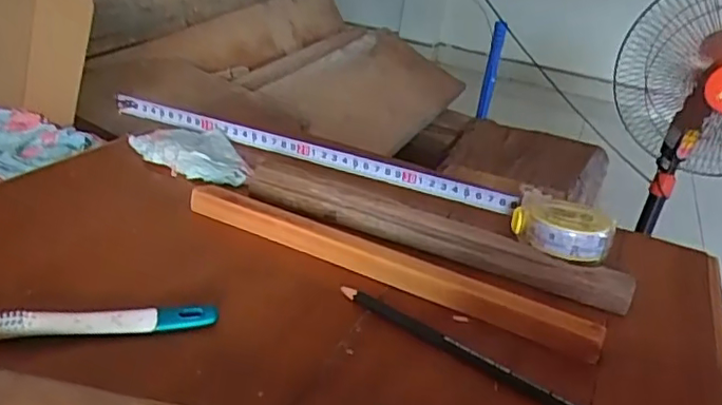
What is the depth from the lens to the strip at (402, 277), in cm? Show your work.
Edges: (191, 192), (603, 347)
True size across the view ≈ 29.2 cm
Apparent size = √((603 - 191)² + (347 - 192)²) = 440 px
Focal length ≈ 620 px
Distance from the camera = focal length · true size / apparent size = 620 · 29.2 / 440 = 41.1 cm
